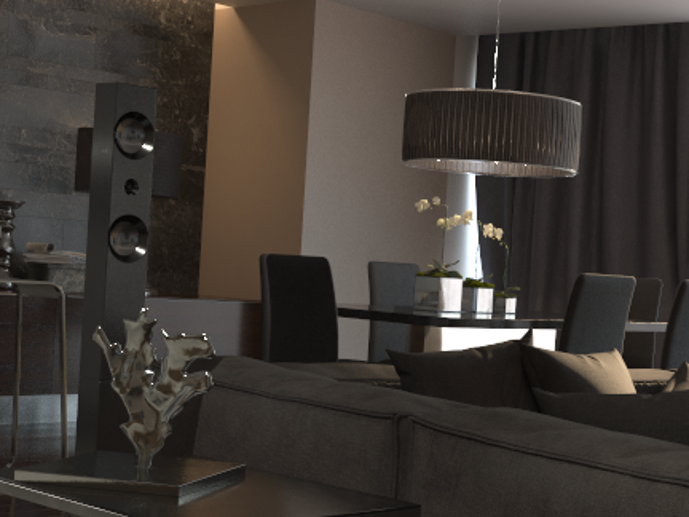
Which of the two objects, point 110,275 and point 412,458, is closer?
point 412,458

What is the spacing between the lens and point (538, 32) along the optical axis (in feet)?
30.3

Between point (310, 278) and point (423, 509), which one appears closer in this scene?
point (423, 509)

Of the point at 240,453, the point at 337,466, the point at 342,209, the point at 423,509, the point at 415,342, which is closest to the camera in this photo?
the point at 423,509

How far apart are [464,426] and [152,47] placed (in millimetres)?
6690

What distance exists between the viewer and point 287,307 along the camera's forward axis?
5.66 meters

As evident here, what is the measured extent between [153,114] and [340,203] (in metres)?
5.77

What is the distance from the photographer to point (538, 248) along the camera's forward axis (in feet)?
29.5

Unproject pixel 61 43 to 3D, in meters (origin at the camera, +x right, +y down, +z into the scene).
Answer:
(-1.62, -1.24, 8.37)

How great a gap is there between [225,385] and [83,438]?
42cm

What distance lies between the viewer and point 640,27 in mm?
8747

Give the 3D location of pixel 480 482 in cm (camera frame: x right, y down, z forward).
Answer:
(23, 38, 234)

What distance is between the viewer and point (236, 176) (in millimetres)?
8859

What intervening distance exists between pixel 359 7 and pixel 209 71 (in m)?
1.12

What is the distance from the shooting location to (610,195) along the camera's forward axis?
875 centimetres

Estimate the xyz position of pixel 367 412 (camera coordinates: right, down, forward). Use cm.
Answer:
(4, 29, 267)

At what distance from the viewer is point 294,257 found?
220 inches

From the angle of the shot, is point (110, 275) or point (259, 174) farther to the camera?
point (259, 174)

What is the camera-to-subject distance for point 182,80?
8955mm

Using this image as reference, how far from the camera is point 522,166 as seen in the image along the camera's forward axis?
617 cm

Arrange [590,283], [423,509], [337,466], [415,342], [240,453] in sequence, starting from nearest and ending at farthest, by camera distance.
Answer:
1. [423,509]
2. [337,466]
3. [240,453]
4. [590,283]
5. [415,342]

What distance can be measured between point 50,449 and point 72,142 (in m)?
2.38

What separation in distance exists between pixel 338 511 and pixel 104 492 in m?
0.38
